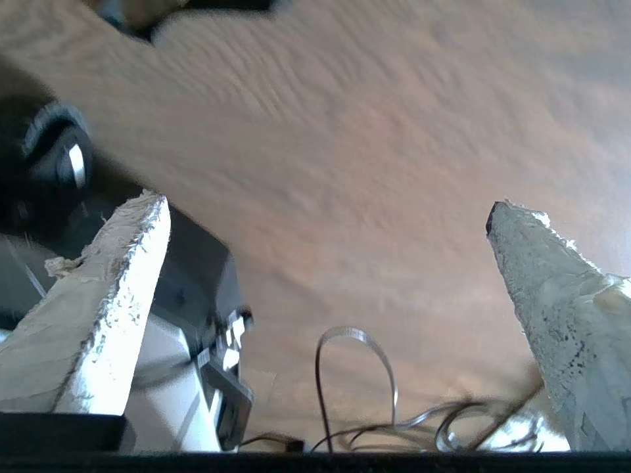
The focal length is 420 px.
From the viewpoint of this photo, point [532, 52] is 43 cm away.
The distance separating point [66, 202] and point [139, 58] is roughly 18 cm.
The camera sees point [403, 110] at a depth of 47 cm.
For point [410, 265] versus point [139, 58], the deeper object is point [410, 265].
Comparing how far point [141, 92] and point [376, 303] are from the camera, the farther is point [376, 303].
